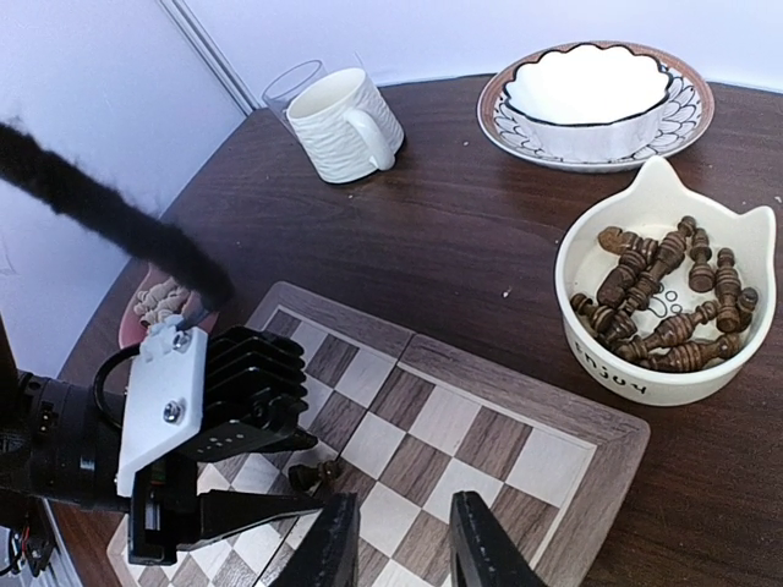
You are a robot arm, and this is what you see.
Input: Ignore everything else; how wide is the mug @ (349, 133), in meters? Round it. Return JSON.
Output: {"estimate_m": 0.09}
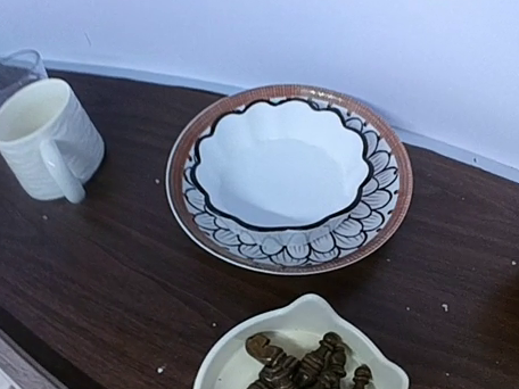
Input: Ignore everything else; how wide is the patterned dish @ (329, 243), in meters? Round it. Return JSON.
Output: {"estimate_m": 0.20}
